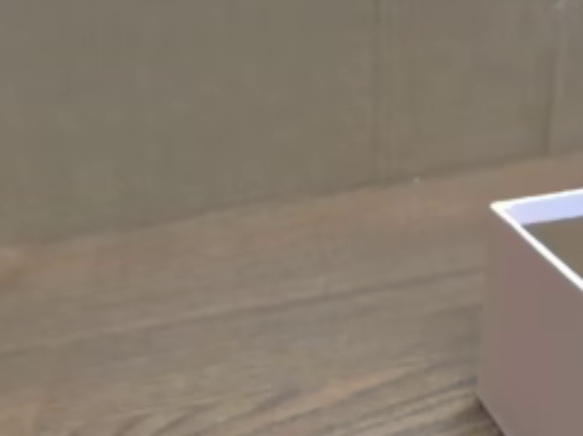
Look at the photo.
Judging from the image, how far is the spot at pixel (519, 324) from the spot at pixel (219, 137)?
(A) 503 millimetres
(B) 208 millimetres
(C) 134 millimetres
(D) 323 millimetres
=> D
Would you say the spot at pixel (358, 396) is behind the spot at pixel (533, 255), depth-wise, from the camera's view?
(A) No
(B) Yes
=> B
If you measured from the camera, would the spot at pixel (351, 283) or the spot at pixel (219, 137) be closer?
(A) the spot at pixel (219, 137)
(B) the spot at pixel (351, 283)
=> B
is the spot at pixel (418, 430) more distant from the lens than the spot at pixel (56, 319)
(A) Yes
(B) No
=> B
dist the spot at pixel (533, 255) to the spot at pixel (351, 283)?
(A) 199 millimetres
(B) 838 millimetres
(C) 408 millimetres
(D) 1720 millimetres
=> A
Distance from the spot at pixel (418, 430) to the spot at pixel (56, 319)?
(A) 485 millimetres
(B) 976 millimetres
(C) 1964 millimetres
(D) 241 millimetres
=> D
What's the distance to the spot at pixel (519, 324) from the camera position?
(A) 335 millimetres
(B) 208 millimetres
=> A
